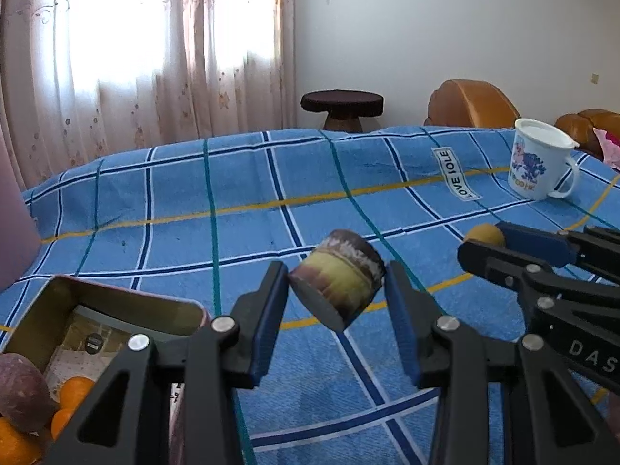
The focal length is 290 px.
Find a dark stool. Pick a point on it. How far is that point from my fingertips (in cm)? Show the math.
Where the fingertips would meet: pixel (334, 271), depth ≈ 13.1 cm
Dark stool: pixel (345, 106), depth ≈ 193.9 cm
Forward = object depth - fingertip depth = 193.9 - 13.1 = 180.8 cm
Right of the fingertips ≈ 6.5 cm
Down from the fingertips ≈ -64.3 cm
Total distance = √(forward² + right² + down²) = √(180.8² + 6.5² + (-64.3)²) = 192.0 cm
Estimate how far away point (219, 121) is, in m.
1.502
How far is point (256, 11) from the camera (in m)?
1.677
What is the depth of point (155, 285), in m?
0.204
